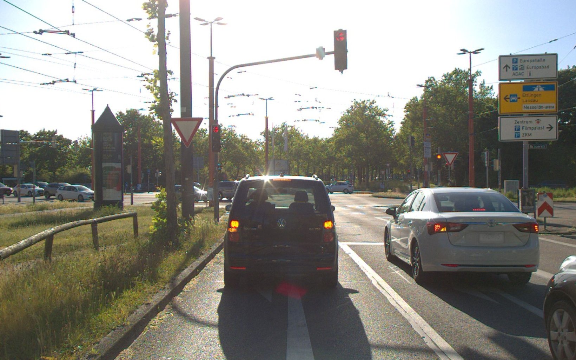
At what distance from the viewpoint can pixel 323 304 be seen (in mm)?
7406

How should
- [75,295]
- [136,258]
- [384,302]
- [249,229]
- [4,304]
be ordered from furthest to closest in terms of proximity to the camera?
[136,258] > [249,229] > [384,302] > [75,295] > [4,304]

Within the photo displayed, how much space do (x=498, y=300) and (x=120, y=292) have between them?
490cm

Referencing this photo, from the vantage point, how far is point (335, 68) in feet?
55.5

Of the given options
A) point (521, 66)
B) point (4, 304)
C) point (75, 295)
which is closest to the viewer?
point (4, 304)

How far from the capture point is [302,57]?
17453 mm

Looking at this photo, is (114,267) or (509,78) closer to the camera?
(114,267)

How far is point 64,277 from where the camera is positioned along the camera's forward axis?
6.98 meters

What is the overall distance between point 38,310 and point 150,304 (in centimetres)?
133

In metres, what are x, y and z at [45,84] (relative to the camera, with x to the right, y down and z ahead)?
(-9.50, -3.57, 22.16)

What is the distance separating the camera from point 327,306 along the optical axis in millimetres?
7263

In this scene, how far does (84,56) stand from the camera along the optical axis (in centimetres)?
2203

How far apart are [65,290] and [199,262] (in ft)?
11.9

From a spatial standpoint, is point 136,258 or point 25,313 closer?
point 25,313

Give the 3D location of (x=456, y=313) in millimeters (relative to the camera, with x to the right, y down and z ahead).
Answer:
(2060, 1549, 6922)

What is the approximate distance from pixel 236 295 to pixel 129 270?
1.65 metres

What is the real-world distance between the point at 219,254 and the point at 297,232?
441 centimetres

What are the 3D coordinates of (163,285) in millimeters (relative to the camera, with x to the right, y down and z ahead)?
(-1692, 1369, 7700)

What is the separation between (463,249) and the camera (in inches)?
319

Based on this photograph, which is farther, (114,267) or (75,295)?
(114,267)

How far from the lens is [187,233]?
12.6 m

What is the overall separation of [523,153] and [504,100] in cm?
5351

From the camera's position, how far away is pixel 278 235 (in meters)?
7.98
